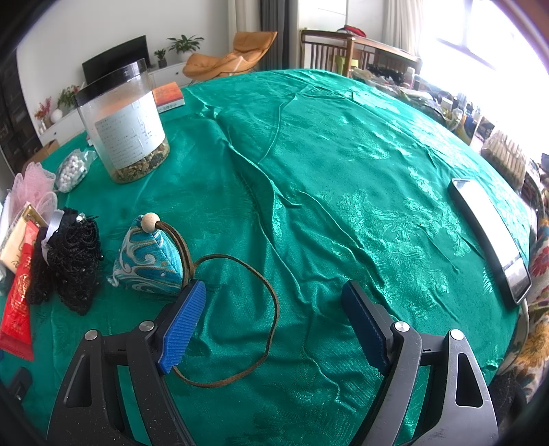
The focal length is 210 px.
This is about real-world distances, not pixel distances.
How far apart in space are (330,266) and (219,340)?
7.5 cm

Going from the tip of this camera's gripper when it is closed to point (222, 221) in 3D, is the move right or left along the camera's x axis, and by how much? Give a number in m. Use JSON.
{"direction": "left", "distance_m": 0.036}

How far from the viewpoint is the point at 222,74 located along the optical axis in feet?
4.42

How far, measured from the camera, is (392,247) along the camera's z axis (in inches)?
4.97

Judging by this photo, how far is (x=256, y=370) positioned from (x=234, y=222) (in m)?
0.09

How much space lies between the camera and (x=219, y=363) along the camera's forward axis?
8.8cm

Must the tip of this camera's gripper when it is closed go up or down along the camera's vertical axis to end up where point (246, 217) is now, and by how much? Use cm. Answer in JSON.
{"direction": "up", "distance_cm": 4.4}

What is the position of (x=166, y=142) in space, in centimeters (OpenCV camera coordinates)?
(-11.6, -9.3, 19.9)

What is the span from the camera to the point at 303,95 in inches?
12.36

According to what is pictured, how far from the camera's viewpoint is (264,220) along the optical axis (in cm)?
14.1

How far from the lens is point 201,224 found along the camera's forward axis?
0.14 meters

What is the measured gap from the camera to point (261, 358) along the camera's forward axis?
0.09 m

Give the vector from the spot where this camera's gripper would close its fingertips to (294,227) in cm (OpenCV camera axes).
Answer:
(1.4, -3.7, 1.0)

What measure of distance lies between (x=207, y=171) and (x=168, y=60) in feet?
9.01

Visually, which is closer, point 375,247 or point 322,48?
point 375,247

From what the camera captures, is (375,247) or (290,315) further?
(375,247)

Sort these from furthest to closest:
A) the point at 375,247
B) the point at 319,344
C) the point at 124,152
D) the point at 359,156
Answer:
the point at 359,156
the point at 124,152
the point at 375,247
the point at 319,344

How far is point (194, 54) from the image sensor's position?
142.3cm

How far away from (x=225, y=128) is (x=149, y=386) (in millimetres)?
249

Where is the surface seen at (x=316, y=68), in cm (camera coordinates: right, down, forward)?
(45.7, -165.3, 170.7)

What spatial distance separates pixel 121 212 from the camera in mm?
153

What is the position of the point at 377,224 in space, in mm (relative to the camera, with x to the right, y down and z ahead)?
(76, -2, 140)

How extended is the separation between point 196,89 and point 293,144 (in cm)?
33.6

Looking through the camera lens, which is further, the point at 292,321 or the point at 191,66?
the point at 191,66

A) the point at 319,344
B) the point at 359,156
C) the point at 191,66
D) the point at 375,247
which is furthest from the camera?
the point at 191,66

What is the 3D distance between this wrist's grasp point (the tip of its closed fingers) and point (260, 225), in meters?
0.04

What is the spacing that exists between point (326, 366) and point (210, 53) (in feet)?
9.75
